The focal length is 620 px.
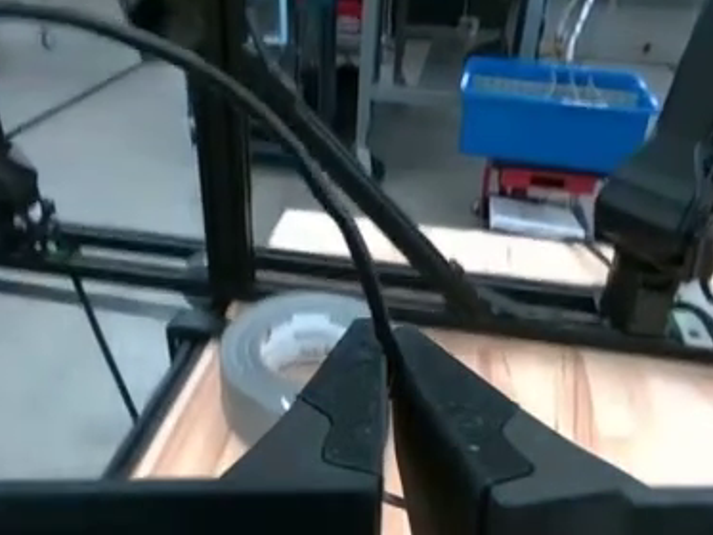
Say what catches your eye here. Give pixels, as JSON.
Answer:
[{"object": "thin wire", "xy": [354, 239]}]

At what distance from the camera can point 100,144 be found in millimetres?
2770

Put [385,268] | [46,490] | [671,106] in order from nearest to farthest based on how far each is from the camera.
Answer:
[46,490] → [671,106] → [385,268]

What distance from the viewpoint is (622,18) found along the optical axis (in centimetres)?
450.5

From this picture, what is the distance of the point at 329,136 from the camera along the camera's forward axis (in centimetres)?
48.6

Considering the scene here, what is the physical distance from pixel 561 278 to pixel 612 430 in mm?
197

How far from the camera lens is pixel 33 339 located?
1648 millimetres

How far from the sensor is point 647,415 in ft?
1.58

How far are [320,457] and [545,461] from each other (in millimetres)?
23

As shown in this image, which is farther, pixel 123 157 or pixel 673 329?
pixel 123 157

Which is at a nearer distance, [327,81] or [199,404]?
[199,404]

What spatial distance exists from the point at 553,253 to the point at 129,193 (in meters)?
2.04

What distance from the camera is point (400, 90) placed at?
7.887ft

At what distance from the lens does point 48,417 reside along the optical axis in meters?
1.42

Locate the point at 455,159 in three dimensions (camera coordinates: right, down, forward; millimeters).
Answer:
(436, -479, 2742)

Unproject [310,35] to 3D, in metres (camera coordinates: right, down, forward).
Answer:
(-0.178, -0.894, 2.340)

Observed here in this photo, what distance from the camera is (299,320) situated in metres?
0.49

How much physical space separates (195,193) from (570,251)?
1933mm
